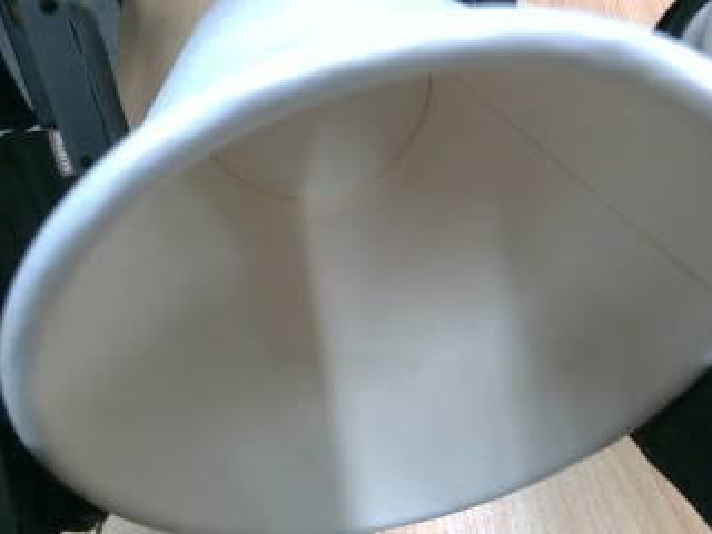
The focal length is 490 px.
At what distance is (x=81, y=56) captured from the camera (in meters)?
0.09

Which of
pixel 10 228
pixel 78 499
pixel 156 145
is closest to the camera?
pixel 156 145

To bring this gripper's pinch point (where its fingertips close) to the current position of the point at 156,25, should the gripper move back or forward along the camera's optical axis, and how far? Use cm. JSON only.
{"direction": "forward", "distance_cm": 16.7}

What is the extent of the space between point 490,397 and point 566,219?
0.03m

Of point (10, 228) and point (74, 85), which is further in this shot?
point (10, 228)

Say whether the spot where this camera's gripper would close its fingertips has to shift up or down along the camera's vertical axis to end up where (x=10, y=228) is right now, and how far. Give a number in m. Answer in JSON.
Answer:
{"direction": "up", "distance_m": 0.029}

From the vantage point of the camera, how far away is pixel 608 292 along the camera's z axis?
0.249ft

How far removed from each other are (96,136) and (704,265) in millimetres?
104

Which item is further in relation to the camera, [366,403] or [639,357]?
[366,403]

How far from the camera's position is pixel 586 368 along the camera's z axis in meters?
0.08

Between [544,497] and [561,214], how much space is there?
162mm

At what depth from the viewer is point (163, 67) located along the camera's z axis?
26.8 cm

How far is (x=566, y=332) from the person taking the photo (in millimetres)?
83

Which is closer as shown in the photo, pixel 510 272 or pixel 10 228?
pixel 510 272

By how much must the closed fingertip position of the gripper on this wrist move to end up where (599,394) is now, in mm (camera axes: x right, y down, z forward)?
(34, 14, -33)

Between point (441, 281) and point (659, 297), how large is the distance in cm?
3.9

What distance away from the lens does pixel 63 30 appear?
88mm

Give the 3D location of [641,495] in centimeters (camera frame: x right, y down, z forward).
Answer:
(11.7, 9.3, 20.0)

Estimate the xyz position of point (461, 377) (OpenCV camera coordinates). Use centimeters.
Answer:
(2.0, 2.1, 9.2)

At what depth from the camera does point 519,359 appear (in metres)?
0.09

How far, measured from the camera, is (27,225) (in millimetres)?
273

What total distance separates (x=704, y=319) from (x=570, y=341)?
0.80 inches

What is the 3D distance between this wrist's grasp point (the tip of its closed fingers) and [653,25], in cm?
28.8

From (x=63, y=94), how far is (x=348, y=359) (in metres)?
0.08

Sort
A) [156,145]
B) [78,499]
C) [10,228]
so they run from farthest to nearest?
[10,228], [78,499], [156,145]

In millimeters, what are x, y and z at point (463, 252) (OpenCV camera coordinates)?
(21, -3, 96)

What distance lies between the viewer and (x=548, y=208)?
0.08 meters
